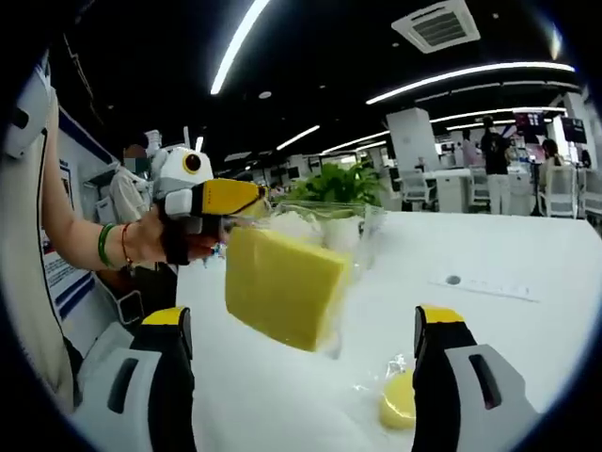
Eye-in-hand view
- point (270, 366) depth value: 28.4 centimeters.
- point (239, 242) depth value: 13.6 centimeters.
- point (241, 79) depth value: 236.3 centimeters.
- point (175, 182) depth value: 19.3 centimeters.
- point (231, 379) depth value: 25.5 centimeters.
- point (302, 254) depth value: 11.3 centimeters.
